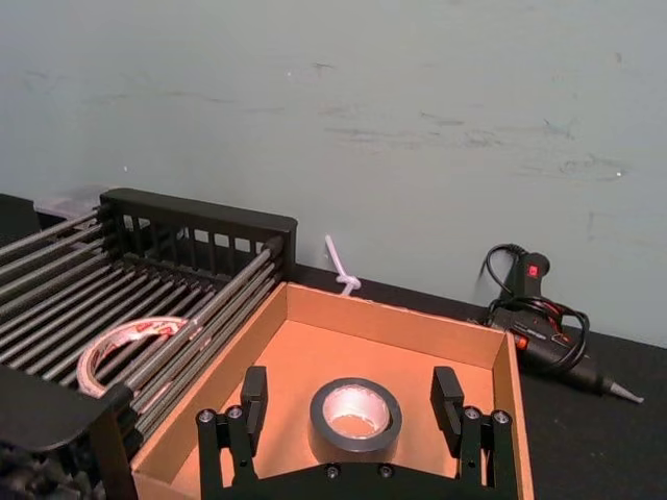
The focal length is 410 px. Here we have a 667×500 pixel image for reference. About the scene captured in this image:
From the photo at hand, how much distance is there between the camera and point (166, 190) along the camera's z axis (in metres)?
0.531

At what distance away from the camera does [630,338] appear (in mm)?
399

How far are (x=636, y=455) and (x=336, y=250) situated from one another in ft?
1.039

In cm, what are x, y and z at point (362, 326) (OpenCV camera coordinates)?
(2.3, 6.3, 36.6)

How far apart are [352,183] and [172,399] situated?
0.275 m

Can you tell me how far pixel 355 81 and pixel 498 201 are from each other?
0.581 ft

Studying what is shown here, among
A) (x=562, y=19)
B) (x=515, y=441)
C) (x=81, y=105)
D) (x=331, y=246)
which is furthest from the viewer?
(x=81, y=105)

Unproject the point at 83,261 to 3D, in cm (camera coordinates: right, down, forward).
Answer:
(-25.5, 0.6, 41.2)

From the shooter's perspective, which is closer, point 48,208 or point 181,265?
point 181,265

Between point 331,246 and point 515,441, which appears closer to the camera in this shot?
point 515,441

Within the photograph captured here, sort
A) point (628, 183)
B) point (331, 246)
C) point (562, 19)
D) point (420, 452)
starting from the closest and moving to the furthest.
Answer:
point (420, 452), point (562, 19), point (628, 183), point (331, 246)

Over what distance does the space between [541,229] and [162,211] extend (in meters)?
0.364

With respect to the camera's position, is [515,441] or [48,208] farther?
[48,208]

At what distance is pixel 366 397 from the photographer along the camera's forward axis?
0.920 ft

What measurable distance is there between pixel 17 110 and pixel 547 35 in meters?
0.662

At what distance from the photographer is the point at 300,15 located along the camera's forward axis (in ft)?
1.251

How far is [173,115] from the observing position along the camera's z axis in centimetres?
47.9

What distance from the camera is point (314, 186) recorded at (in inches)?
17.73

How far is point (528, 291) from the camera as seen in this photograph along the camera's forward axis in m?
0.358

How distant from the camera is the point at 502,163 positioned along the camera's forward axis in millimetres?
373

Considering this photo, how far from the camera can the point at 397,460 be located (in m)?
0.263

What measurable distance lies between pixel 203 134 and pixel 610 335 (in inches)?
18.82

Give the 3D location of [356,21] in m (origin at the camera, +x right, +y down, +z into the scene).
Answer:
(0.019, -0.212, 0.367)
